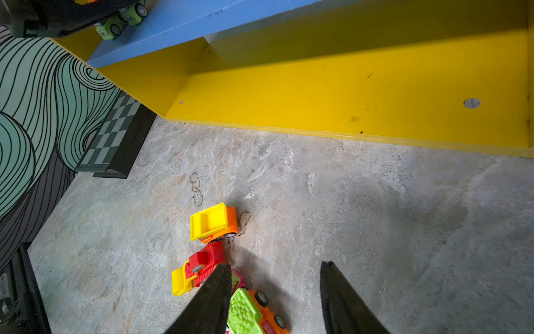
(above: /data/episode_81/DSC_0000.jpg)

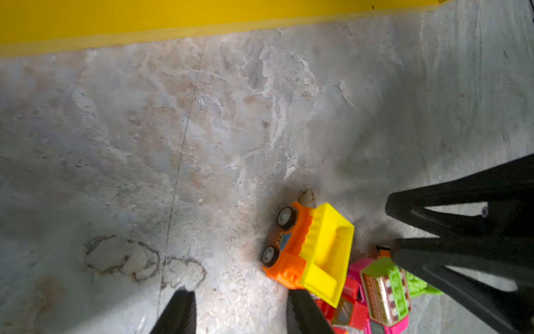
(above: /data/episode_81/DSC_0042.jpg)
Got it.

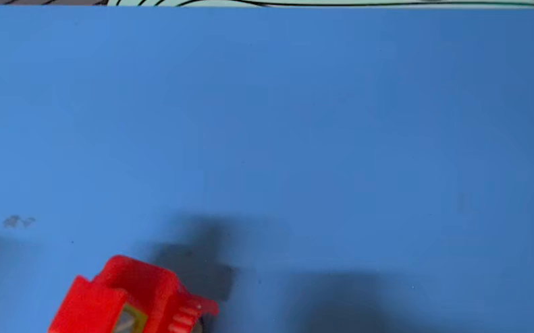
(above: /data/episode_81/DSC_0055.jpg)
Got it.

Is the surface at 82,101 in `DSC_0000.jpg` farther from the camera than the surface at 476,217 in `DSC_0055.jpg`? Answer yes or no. yes
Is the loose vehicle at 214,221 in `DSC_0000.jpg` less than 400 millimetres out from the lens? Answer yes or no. yes
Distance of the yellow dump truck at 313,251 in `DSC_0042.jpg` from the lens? 140 millimetres
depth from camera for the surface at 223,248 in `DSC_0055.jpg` 127 millimetres
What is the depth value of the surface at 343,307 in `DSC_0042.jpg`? 157 millimetres
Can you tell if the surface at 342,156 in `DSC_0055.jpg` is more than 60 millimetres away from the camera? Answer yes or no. yes
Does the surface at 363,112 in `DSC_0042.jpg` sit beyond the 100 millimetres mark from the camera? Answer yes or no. yes
